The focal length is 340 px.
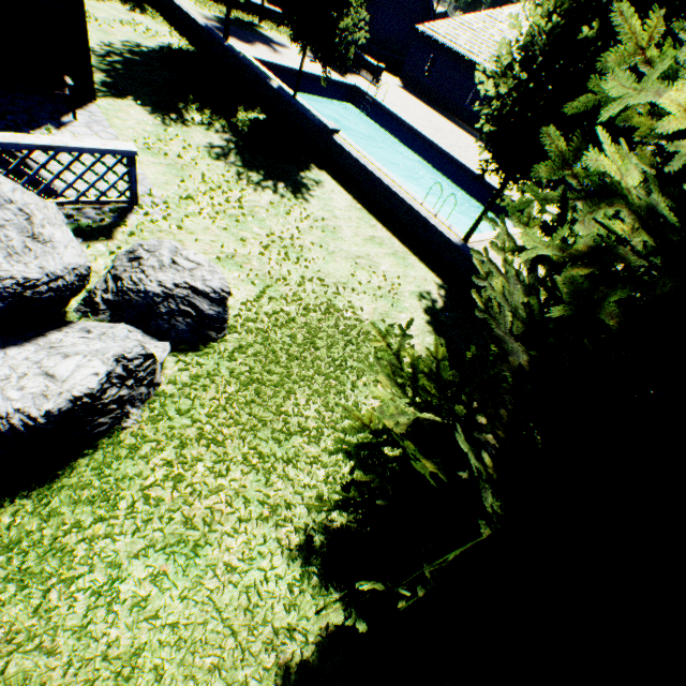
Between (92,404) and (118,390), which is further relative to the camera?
(118,390)

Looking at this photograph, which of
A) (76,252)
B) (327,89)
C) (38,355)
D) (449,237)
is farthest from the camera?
(327,89)

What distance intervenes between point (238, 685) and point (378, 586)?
4.91ft

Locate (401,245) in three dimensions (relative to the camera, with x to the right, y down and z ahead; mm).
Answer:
(1593, -2645, 9352)

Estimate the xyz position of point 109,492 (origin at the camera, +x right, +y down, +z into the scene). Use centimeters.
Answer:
(-236, 151, 347)

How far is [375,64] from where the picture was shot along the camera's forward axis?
23.5 metres

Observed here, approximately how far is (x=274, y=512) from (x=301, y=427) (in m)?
1.14

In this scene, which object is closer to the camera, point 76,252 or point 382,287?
point 76,252

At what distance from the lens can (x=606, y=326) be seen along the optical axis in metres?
2.78

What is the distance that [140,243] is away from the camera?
5.21m

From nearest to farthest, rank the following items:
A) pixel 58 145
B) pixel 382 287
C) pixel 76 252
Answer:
pixel 76 252 < pixel 58 145 < pixel 382 287

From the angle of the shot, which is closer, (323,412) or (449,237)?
(323,412)

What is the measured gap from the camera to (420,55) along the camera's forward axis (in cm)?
2764

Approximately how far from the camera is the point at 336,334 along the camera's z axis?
19.9 ft

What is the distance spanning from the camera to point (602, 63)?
96.7 inches

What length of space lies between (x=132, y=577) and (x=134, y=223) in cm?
555

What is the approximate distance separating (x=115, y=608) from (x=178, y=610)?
20.2 inches

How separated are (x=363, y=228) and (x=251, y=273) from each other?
4025 mm

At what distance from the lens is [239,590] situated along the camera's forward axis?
3338mm

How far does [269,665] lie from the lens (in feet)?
10.1

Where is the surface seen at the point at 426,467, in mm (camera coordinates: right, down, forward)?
(665, 1000, 2746)

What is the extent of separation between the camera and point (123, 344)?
13.0ft

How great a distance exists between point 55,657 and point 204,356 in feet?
10.2
